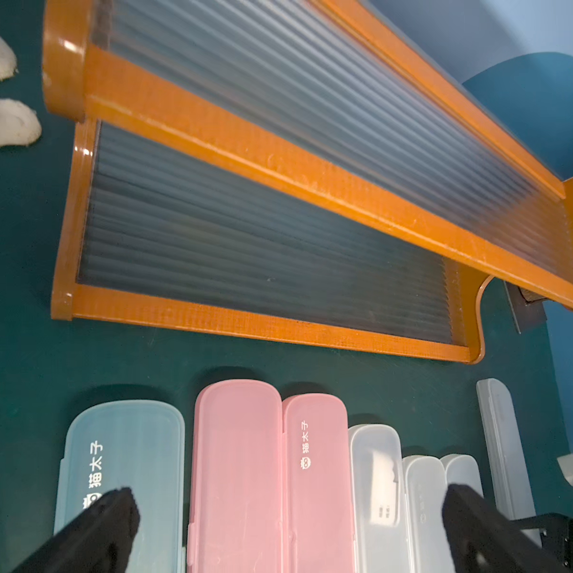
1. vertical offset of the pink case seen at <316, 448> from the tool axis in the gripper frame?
Down 152 millimeters
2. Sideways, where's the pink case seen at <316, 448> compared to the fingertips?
Right 24 millimeters
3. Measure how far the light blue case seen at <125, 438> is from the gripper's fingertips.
163 millimeters
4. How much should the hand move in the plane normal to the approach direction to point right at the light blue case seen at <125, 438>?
Left 109 millimeters, down 79 millimeters
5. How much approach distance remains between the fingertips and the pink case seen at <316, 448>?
147 millimeters
